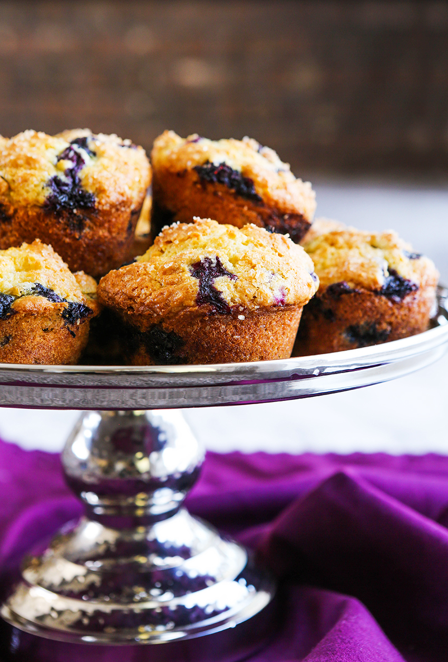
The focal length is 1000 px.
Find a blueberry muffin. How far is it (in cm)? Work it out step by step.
Location: (211, 296)
Opposite edges: (102, 304), (317, 280)
Size in pixels = sqrt((317 - 102)**2 + (304 - 280)**2) = 216 px
Actual size ~ 7.7 cm
Distance = focal length * actual size / size in pixels = 1000 * 7.7 / 216 = 35.6 cm
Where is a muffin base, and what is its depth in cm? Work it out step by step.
Location: (214, 338)
Opposite edges: (123, 345), (296, 330)
Size in pixels = sqrt((296 - 123)**2 + (345 - 330)**2) = 174 px
Actual size ~ 6.2 cm
Distance = focal length * actual size / size in pixels = 1000 * 6.2 / 174 = 35.6 cm
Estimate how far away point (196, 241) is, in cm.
36.5
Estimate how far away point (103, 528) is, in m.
0.446
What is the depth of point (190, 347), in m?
0.355
